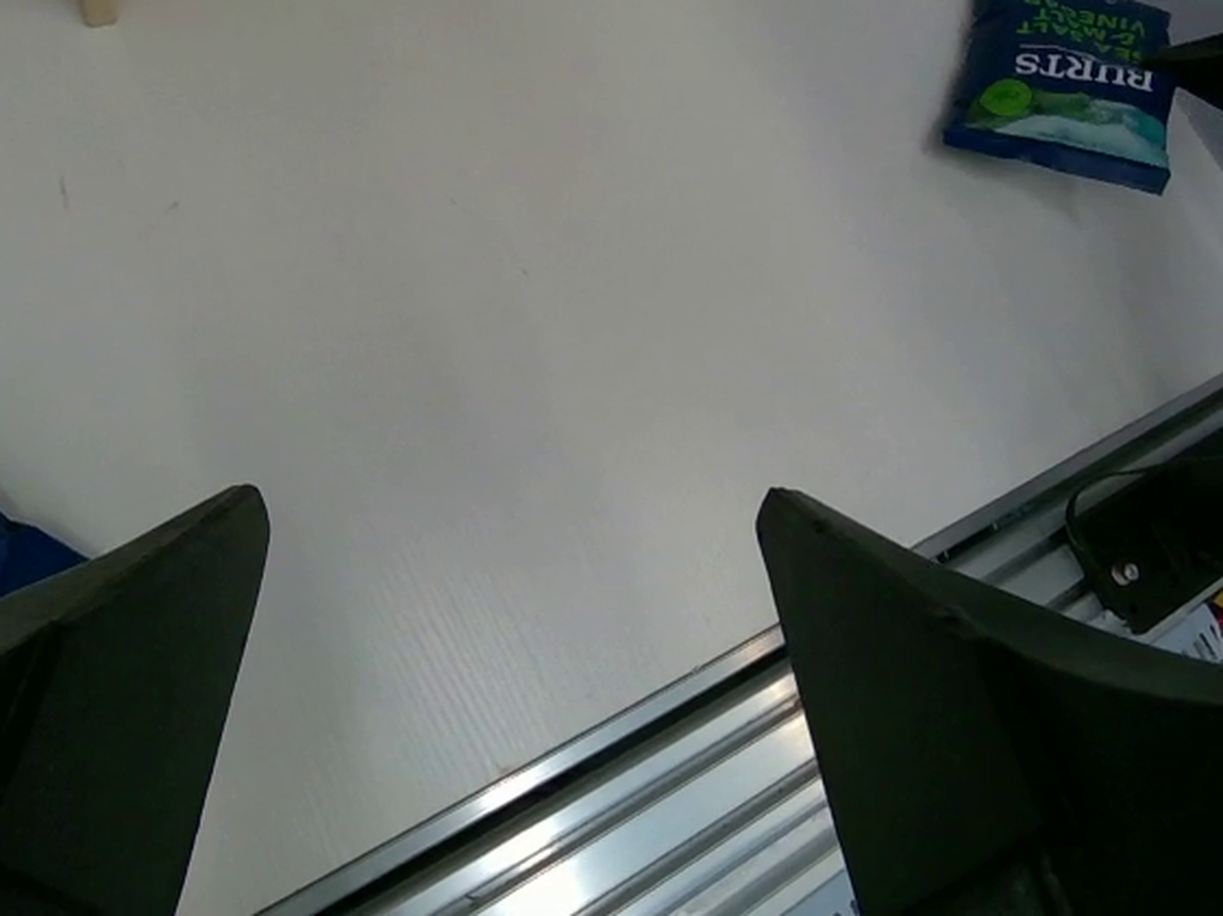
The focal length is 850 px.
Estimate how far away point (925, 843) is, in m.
0.09
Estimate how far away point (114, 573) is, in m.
0.10
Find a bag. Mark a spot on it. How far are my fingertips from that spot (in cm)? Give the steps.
Where the fingertips would meet: at (519, 512), depth ≈ 14.9 cm
Bag: at (1056, 90), depth ≈ 54.4 cm
Forward = object depth − fingertip depth = 54.4 − 14.9 = 39.5 cm
Right of the fingertips ≈ 34.3 cm
Down from the fingertips ≈ -22.1 cm
Total distance = √(forward² + right² + down²) = √(39.5² + 34.3² + (-22.1)²) = 56.8 cm
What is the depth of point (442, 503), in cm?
39.2
